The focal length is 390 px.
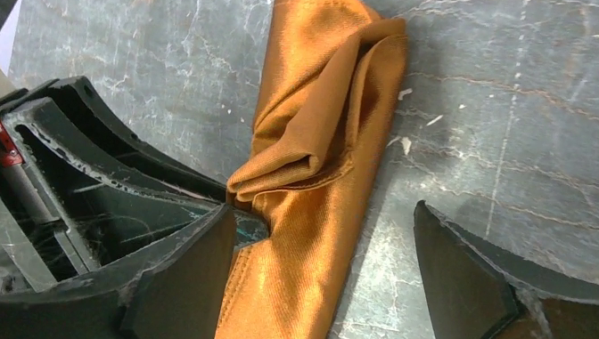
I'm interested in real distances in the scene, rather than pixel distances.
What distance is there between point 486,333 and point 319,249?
0.379 ft

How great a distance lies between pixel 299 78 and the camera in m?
0.19

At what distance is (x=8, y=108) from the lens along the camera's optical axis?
162mm

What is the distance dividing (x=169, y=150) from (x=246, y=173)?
13.0cm

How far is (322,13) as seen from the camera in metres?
0.18

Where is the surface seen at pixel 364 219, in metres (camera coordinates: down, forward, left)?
(0.025, 0.194, -0.033)

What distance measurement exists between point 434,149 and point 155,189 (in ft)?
0.43

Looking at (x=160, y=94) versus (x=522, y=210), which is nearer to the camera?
(x=522, y=210)

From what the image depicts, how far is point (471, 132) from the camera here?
161 millimetres

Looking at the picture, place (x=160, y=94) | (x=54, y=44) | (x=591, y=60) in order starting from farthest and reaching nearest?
1. (x=54, y=44)
2. (x=160, y=94)
3. (x=591, y=60)

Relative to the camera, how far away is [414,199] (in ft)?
0.58

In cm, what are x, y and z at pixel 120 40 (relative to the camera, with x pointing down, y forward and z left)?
(-11.1, 34.0, 15.2)

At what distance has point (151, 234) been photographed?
191 mm

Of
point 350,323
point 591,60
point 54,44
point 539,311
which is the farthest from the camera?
point 54,44

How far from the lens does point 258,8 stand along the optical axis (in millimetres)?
239

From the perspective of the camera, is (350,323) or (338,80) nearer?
(338,80)

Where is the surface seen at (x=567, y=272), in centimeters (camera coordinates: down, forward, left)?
(4.0, 13.9, -10.2)

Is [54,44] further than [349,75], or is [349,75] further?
[54,44]

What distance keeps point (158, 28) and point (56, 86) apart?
139mm

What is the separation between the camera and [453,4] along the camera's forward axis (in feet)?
0.54

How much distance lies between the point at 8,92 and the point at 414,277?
20.2 centimetres

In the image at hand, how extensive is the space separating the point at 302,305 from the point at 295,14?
0.14 m

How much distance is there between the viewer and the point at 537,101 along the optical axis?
0.14 m
